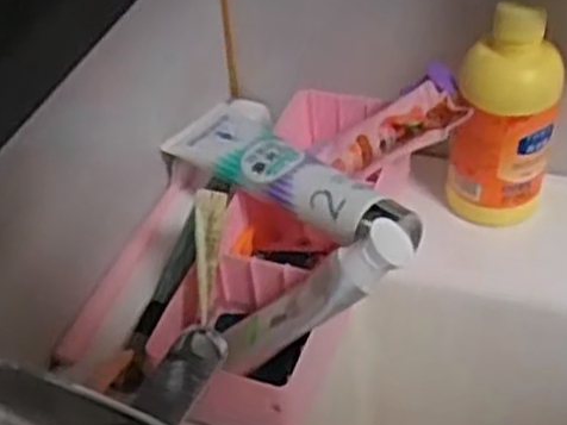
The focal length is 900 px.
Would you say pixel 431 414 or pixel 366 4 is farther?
pixel 366 4

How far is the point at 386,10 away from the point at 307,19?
8.1cm

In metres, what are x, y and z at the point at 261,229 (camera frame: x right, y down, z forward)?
(-0.014, 0.011, 0.583)

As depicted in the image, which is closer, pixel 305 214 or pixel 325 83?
pixel 305 214

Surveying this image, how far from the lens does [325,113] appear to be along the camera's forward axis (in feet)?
2.00

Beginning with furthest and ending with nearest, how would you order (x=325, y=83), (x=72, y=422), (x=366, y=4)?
(x=325, y=83)
(x=366, y=4)
(x=72, y=422)

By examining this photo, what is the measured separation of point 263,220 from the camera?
1.893 feet

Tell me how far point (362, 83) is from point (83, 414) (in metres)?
0.60

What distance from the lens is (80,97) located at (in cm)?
59.5

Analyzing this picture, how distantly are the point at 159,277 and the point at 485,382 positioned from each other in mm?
215

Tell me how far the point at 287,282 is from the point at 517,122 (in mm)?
171

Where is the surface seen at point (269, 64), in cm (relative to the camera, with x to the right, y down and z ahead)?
(-1.3, -13.6, 85.5)

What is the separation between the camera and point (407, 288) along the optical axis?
0.56m

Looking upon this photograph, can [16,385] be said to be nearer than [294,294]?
Yes

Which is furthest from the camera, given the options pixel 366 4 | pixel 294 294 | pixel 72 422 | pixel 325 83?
pixel 325 83

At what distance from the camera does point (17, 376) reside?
0.890 ft

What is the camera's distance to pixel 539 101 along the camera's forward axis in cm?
54.4

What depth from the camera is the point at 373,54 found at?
0.79m

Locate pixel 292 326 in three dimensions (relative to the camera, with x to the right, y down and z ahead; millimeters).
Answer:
(5, 60, 466)

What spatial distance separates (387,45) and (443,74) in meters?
0.22

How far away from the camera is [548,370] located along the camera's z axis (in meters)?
0.55

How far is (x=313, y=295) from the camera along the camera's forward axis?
46.5cm

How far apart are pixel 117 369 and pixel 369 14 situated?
401 mm
